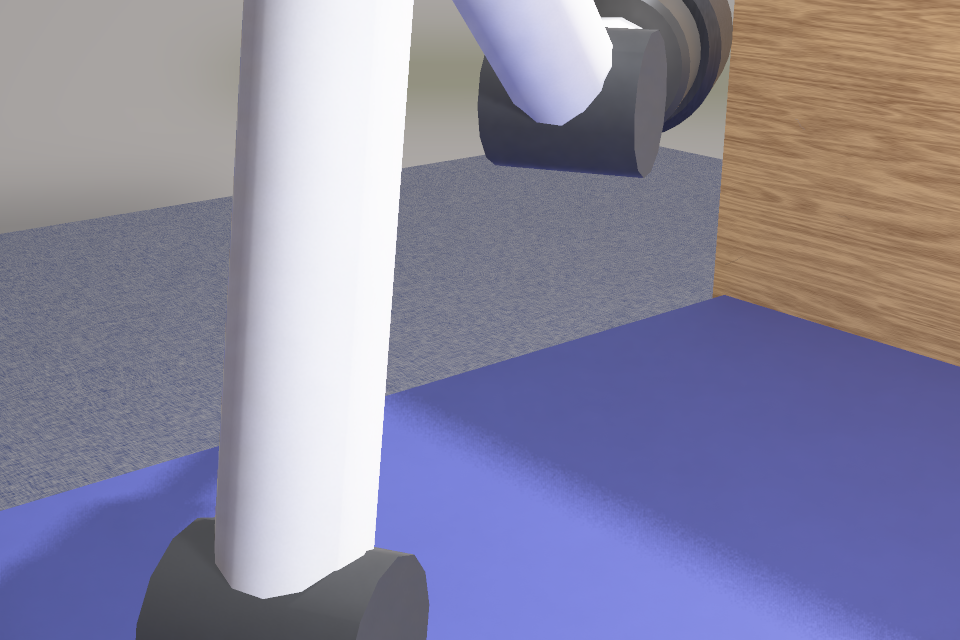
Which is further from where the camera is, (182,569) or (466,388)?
(466,388)

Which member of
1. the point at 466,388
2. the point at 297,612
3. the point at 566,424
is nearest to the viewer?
the point at 297,612

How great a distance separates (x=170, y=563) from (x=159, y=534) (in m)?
0.336

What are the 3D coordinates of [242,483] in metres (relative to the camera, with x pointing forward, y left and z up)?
(0.315, 0.059, -0.040)

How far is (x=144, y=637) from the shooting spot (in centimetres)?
32.1

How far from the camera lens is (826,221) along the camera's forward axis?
0.948 metres

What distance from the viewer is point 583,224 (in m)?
4.869

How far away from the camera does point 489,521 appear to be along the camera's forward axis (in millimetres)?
666

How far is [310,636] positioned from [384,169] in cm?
11.5

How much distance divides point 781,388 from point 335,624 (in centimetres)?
58.8

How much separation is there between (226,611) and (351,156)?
0.382 ft

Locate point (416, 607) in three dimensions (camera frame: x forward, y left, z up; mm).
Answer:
(343, 17, -77)

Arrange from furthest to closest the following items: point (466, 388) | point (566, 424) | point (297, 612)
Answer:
point (466, 388) → point (566, 424) → point (297, 612)

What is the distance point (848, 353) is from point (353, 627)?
674 mm

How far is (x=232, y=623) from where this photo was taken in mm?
315

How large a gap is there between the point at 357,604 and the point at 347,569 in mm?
12

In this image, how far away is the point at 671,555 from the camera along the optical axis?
635 millimetres

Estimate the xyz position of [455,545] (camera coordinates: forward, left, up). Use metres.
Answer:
(0.642, 0.012, -0.113)

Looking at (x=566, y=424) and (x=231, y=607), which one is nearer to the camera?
(x=231, y=607)

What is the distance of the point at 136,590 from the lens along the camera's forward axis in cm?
59.8

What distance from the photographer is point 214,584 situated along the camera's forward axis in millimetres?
321

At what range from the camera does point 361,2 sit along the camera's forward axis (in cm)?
29.8
